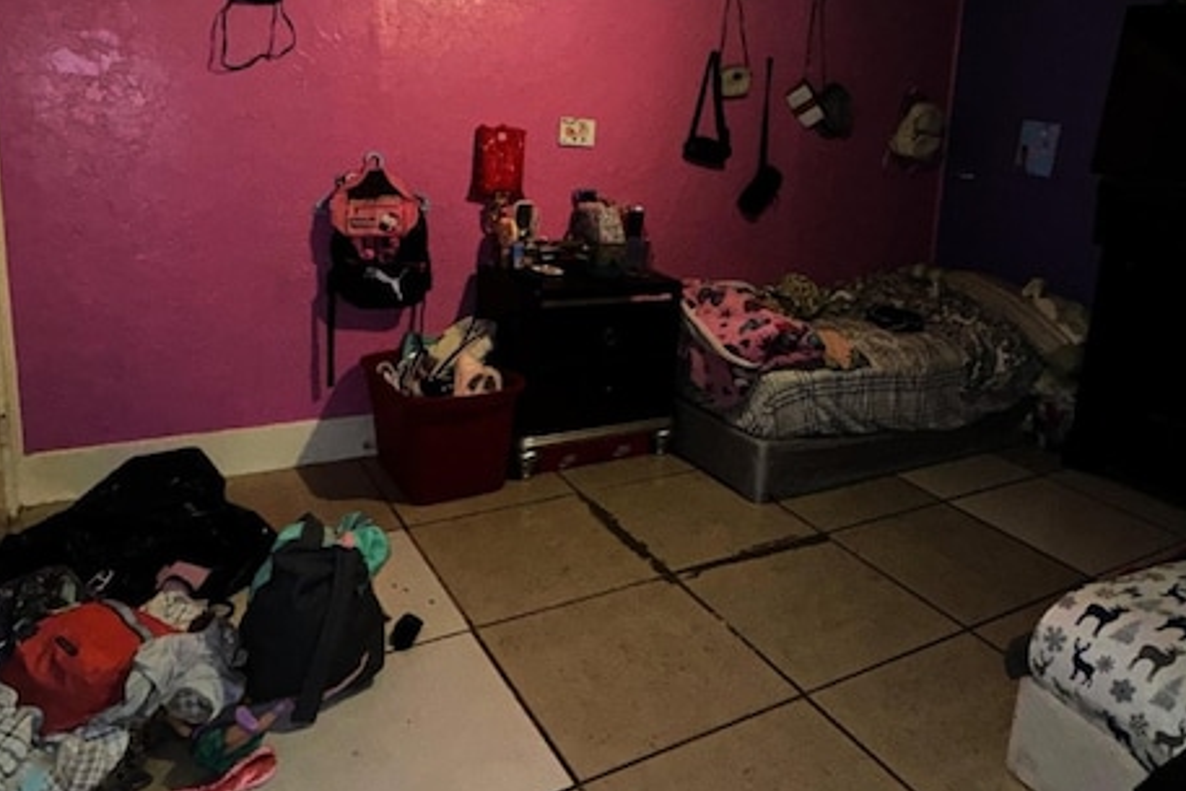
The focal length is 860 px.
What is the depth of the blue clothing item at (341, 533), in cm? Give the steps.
Edges: (257, 571), (390, 556)
Real size ≈ 37.1 cm
Size in pixels = √((390 − 257)² + (571 − 556)²) = 134 px
Distance from the camera = focal length × real size ÷ size in pixels = 860 × 37.1 ÷ 134 = 238.1 cm
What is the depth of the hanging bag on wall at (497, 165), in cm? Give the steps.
Edges: (496, 125), (496, 204)
Real size ≈ 31.5 cm
Size in pixels = 204 − 125 = 79 px
Distance from the camera = focal length × real size ÷ size in pixels = 860 × 31.5 ÷ 79 = 342.9 cm
